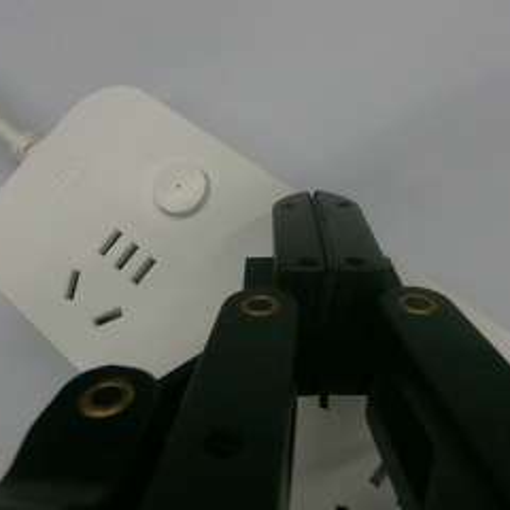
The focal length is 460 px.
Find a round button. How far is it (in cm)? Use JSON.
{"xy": [181, 185], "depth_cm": 11.8}
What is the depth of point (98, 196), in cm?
12.3
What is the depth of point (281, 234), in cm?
9.3
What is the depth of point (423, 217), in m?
0.141
